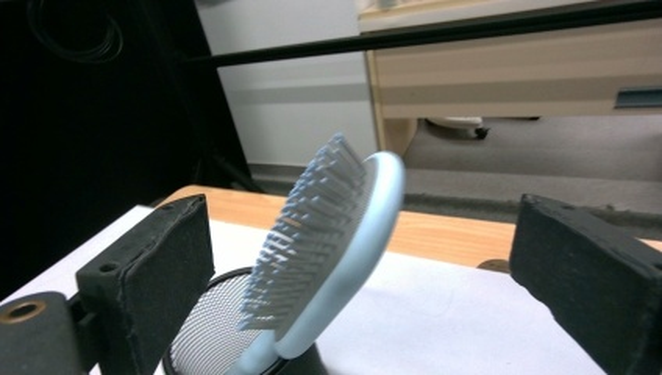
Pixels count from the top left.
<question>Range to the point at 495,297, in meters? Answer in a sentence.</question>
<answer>The point at 495,297 lies at roughly 0.295 meters from the camera.</answer>
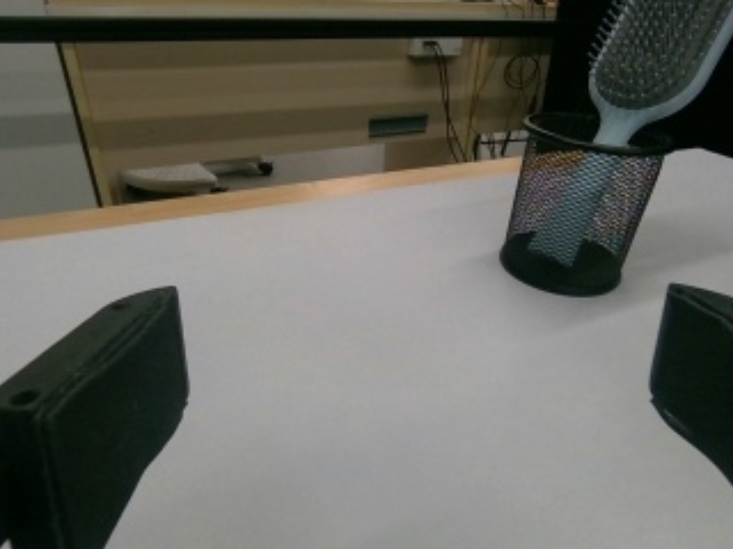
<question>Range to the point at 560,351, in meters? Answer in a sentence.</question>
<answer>The point at 560,351 lies at roughly 0.273 meters from the camera.</answer>
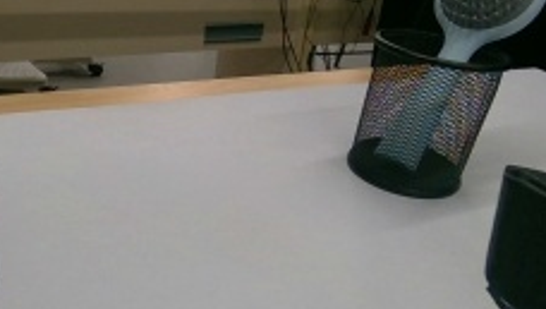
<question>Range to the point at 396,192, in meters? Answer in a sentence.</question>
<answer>The point at 396,192 lies at roughly 0.386 meters from the camera.</answer>
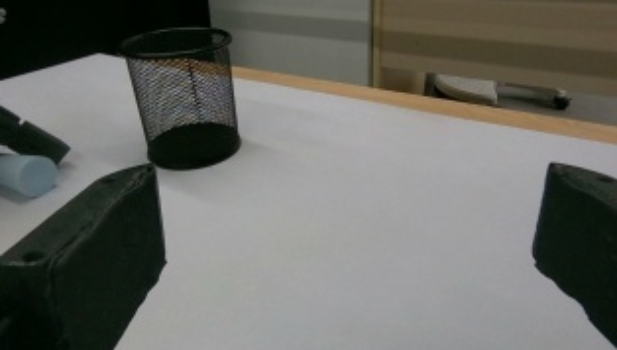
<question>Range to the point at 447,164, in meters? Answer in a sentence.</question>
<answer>The point at 447,164 lies at roughly 0.341 meters from the camera.</answer>
